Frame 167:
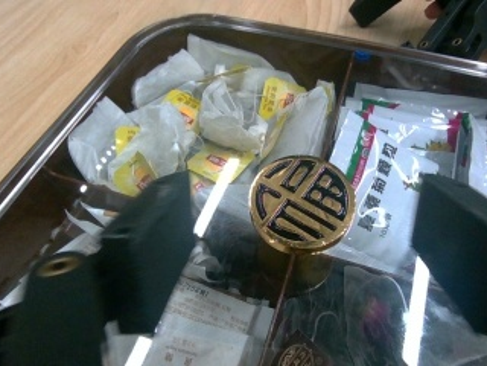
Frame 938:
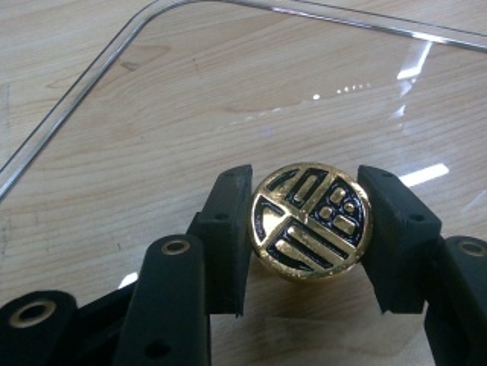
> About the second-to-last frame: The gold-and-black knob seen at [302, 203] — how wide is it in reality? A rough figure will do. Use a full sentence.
In reality, the gold-and-black knob seen at [302, 203] is 0.03 metres wide.
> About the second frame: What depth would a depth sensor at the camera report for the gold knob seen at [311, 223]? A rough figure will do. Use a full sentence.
From where the picture was taken, the gold knob seen at [311, 223] is about 0.09 metres away.
